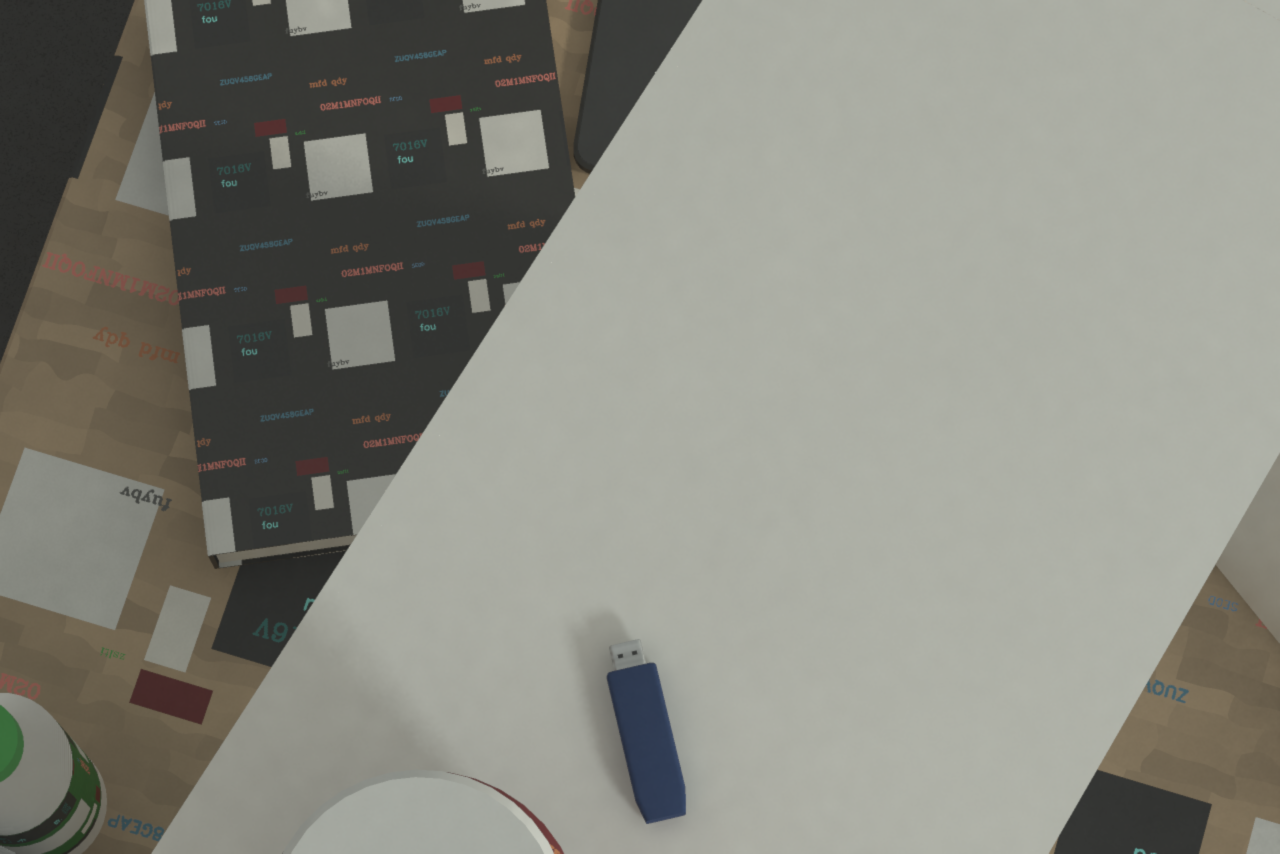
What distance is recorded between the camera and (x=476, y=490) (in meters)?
0.884

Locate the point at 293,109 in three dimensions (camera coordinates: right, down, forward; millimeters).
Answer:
(-141, -129, 1403)

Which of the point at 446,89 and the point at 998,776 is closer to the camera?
the point at 998,776

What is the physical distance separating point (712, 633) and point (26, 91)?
1.316 m

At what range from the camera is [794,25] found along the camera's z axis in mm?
918

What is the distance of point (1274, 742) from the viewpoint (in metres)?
1.359

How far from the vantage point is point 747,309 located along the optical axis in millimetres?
897

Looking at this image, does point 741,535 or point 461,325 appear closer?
point 741,535

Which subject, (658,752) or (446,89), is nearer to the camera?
(658,752)

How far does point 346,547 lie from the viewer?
137.8 cm

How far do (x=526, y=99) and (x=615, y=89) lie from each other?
0.041m

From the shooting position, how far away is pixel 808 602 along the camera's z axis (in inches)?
34.49

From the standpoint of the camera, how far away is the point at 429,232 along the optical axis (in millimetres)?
1389

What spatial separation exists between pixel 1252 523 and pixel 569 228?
479mm

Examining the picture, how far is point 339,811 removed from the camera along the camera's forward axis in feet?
2.464

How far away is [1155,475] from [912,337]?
72mm

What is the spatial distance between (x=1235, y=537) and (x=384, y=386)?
340mm

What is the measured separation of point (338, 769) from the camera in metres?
0.864

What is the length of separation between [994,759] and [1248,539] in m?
0.476

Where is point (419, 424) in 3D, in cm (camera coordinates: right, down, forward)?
(-8.8, -0.1, 136.8)

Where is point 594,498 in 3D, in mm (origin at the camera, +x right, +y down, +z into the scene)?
(-12, 18, 883)
